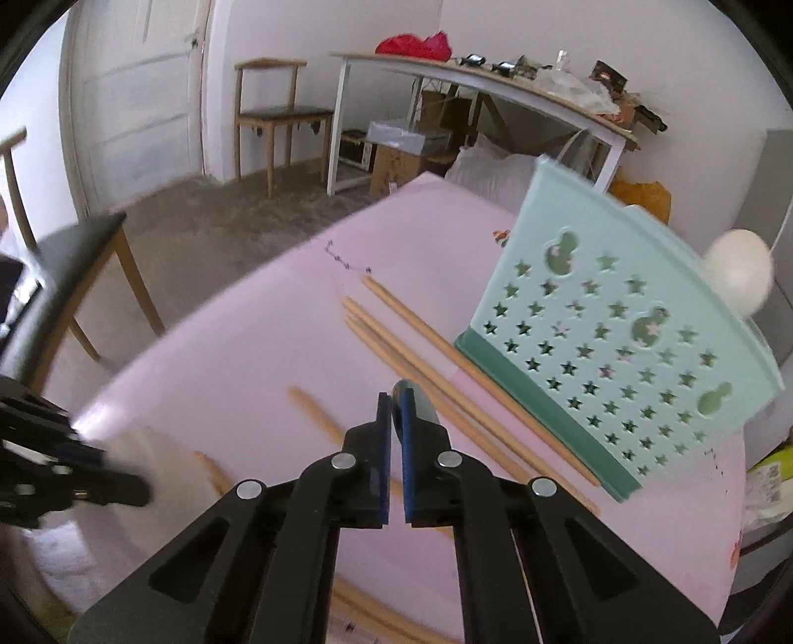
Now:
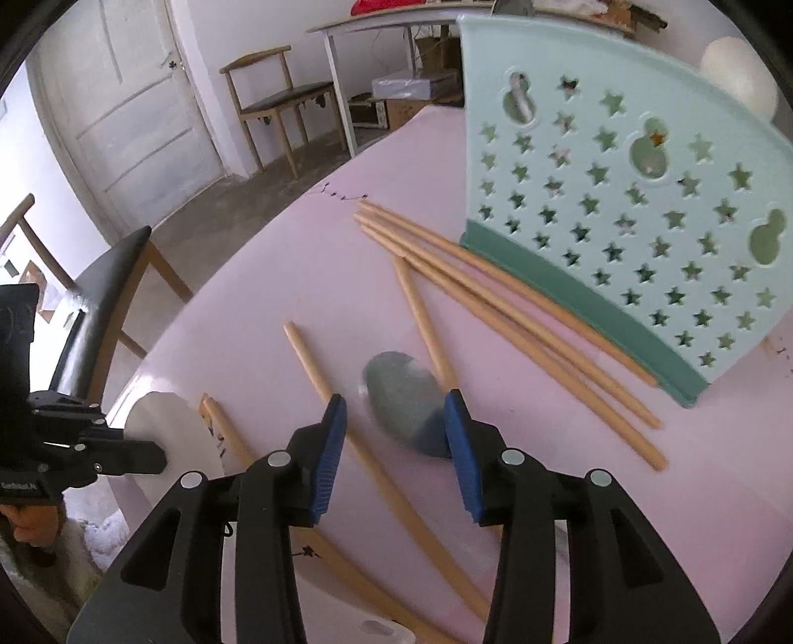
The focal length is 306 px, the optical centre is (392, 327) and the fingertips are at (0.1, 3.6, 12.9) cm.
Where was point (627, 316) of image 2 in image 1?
[587, 433]
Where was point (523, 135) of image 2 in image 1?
[552, 283]
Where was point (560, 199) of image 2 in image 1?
[561, 340]
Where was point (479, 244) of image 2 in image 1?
[474, 352]
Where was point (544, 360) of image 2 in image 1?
[509, 465]
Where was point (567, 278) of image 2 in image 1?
[545, 397]
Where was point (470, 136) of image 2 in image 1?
[503, 265]
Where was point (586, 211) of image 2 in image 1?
[579, 355]
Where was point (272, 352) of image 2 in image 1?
[270, 419]
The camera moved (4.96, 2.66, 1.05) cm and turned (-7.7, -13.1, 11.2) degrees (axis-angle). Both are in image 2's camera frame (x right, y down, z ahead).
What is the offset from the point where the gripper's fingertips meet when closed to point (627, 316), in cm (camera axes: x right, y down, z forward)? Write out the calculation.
In image 1: (587, 433)
Lens distortion: too large to triangulate
Depth ≈ 12.6 cm
Right of the camera ≈ 12.3 cm
Down from the camera ≈ -0.6 cm
Offset = (right, down, depth) - fingertips = (12.3, -0.6, 12.6) - (0.1, 3.6, 12.9) = (12.2, -4.2, -0.3) cm
If I closed now, would that point be between the fingertips? no
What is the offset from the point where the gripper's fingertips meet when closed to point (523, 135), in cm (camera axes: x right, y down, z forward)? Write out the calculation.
In image 1: (552, 283)
Lens distortion: large, but it has little effect on this depth
With the camera's turn undone = (552, 283) rotated by (7.7, 13.1, -11.2) degrees = (645, 184)
Shift in x = 645 - 523 = 122 px
Pixels from centre = 645 - 392 = 253 px
Depth = (focal length * move right - pixels from centre * move ahead) / shift = (306 * 4.96 - 253 * 1.05) / 122 = (1517.76 - 265.65) / 122 = 1252.11 / 122 = 10.3 cm
Right of the camera ≈ 5.6 cm
Down from the camera ≈ -8.2 cm
Offset = (right, down, depth) - fingertips = (5.6, -8.2, 10.3) - (0.1, 3.6, 12.9) = (5.5, -11.8, -2.6) cm
If I closed now, would that point be between the fingertips? no
